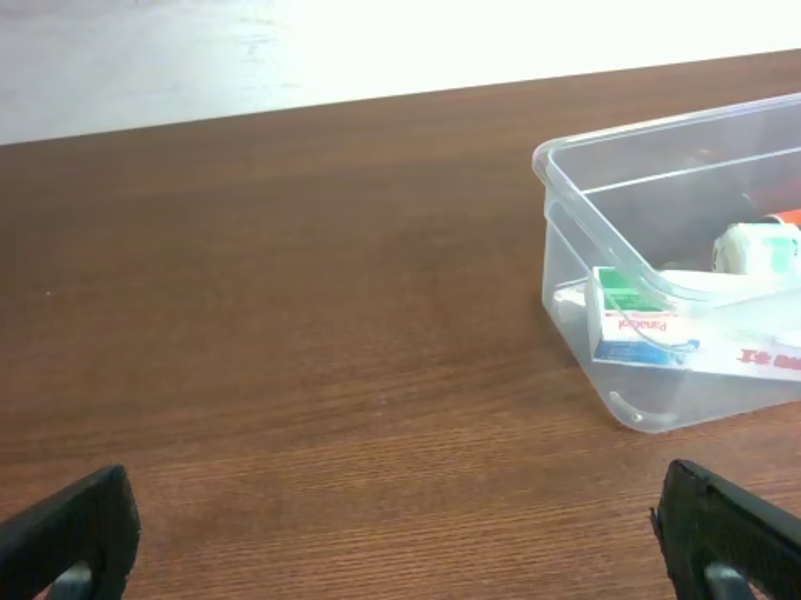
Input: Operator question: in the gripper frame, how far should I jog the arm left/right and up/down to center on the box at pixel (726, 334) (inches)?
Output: Move 5.5 in to the right and 1.7 in down.
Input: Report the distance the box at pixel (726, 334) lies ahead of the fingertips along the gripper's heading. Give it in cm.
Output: Roughly 13.2 cm.
